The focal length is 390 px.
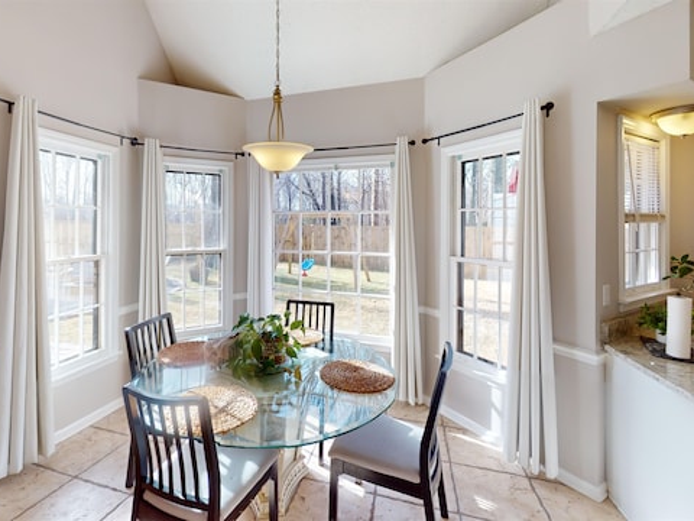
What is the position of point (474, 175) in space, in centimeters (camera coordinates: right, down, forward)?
(99, -67, 325)

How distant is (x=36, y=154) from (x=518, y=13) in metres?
3.40

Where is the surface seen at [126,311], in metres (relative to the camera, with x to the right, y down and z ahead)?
(-1.94, 0.45, 3.22)

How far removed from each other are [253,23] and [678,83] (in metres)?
2.99

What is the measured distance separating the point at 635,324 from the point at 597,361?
0.43m

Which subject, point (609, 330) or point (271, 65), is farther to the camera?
point (271, 65)

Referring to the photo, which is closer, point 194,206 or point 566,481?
point 566,481

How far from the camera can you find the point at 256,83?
147 inches

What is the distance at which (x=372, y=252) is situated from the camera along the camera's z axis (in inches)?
146

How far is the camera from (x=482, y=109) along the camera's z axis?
301cm

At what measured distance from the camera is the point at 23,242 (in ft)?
7.13

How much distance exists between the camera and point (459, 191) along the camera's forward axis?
3.35 metres

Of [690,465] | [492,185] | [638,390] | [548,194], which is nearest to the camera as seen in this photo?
[690,465]

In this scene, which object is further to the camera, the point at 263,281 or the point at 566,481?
the point at 263,281

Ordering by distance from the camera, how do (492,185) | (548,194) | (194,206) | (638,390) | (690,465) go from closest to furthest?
(690,465), (638,390), (548,194), (492,185), (194,206)

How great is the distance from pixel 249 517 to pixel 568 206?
2.55 meters

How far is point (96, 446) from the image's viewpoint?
8.54 ft

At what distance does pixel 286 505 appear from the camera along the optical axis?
215 cm

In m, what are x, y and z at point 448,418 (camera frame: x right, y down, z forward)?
(0.81, 1.30, 3.34)

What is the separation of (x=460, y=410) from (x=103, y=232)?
3265 millimetres

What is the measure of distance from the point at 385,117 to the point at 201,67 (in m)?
1.88

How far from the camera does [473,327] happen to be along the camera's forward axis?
3256 mm

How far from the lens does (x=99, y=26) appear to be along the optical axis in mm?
2894
